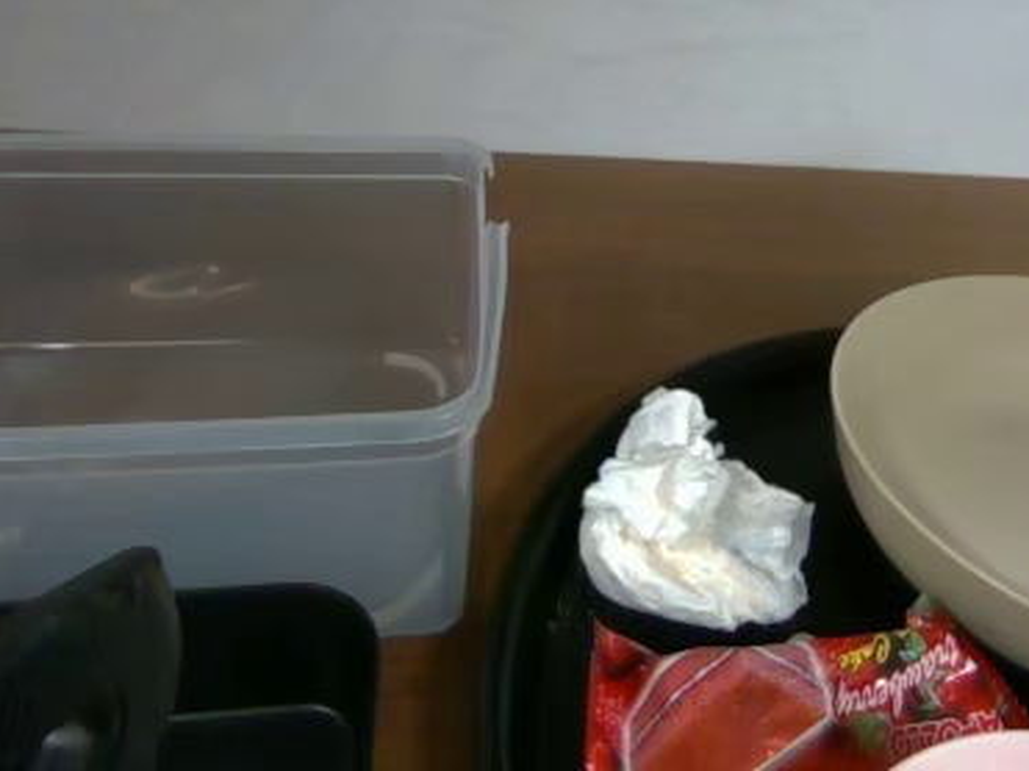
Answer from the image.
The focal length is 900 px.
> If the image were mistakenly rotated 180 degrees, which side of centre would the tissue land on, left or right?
left
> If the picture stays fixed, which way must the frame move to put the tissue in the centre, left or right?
right
